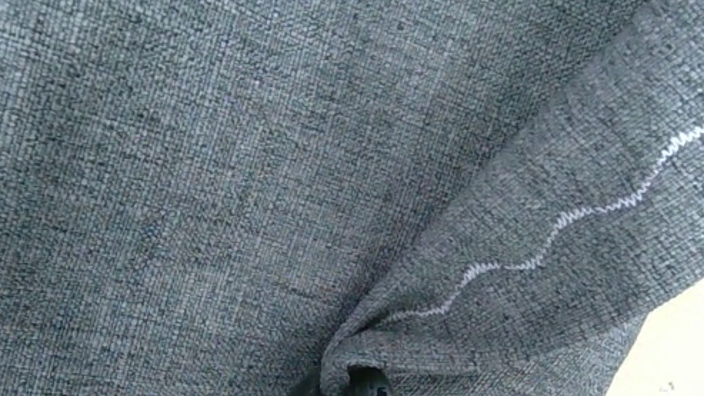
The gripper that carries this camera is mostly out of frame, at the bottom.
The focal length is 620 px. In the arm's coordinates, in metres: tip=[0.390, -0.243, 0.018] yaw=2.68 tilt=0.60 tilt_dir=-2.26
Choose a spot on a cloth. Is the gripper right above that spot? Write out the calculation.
Cloth: pixel (337, 147)
Spot straight below the gripper: (346, 379)
Error right in the image ≈ -0.002 m
Error up in the image ≈ 0.055 m
Image right, in the arm's axes = (cos(yaw), sin(yaw)) = (cos(2.68), sin(2.68)) = (-0.895, 0.445)
Image up, in the arm's axes = (-sin(yaw), cos(yaw)) = (-0.445, -0.895)
Move = error right × image right + error up × image up = -0.002 × (-0.895, 0.445) + 0.055 × (-0.445, -0.895) = (-0.023, -0.050) m
Goal = tip + move = (0.390, -0.243) + (-0.023, -0.050) = (0.367, -0.293) m
Distance to move = √((-0.023)² + (-0.050)²) = 0.055 m
Lined up (within 0.02 m)? 0.055 ≥ 0.02, so no
